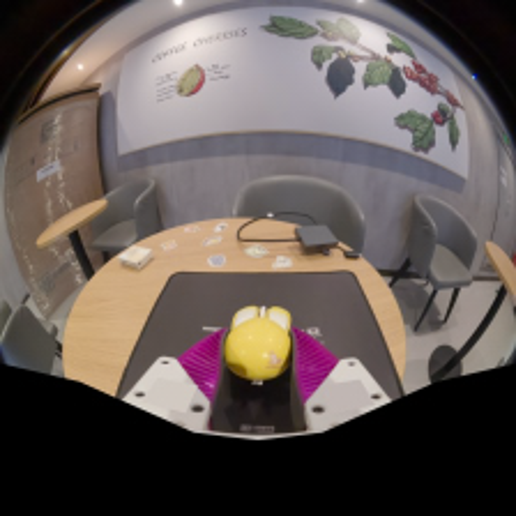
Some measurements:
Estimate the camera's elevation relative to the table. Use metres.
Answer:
~0.194m
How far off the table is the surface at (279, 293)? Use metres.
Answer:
~0.000m
